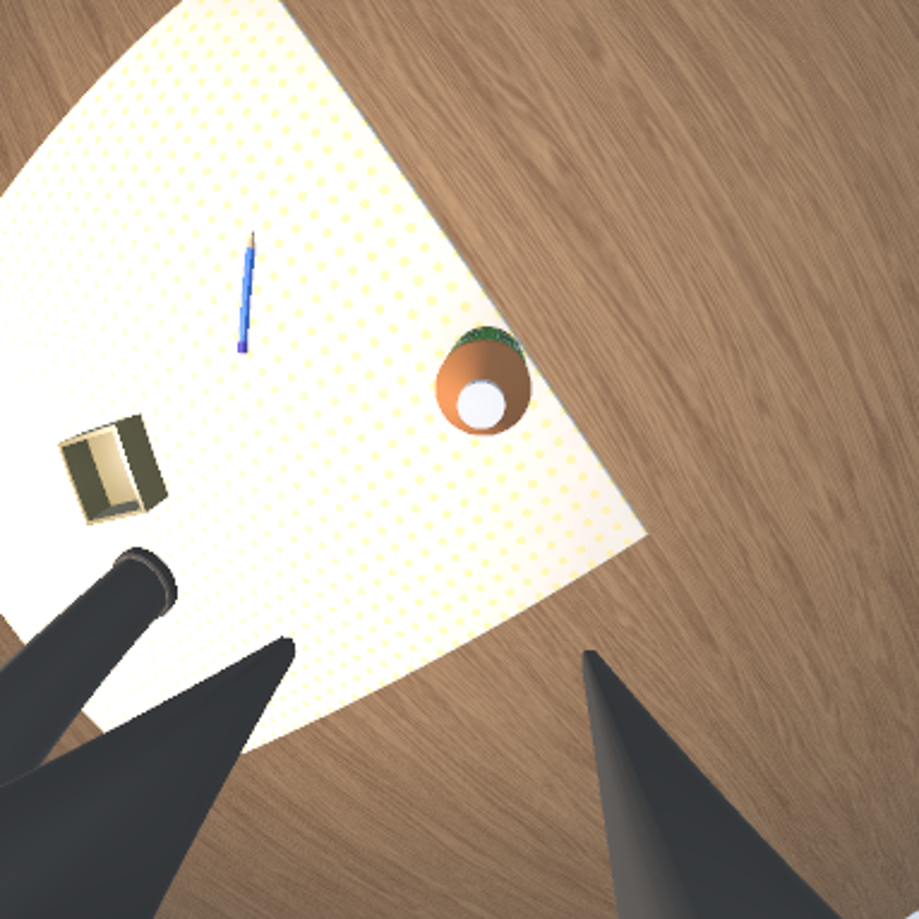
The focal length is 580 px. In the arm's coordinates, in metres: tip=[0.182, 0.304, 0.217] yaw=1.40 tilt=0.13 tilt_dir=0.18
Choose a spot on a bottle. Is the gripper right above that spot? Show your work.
Bottle: at (483, 394)
Going straight down, the gripper lands at: (473, 413)
Offset right in the picture: about 0.007 m
Offset up in the picture: about 0.013 m
Picture right, in the arm's axes = (cos(yaw), sin(yaw)) = (cos(1.40), sin(1.40)) = (0.170, 0.985)
Picture up, in the arm's axes = (-sin(yaw), cos(yaw)) = (-0.985, 0.170)
Move = offset right * picture right + offset up * picture up = 0.007 * (0.170, 0.985) + 0.013 * (-0.985, 0.170) = (-0.012, 0.009) m
New position = tip + move = (0.182, 0.304) + (-0.012, 0.009) = (0.170, 0.313) m
Length of the move = sqrt((-0.012)^2 + 0.009^2) = 0.015 m
Lined up (within 0.02 m)? 0.015 < 0.02, so yes
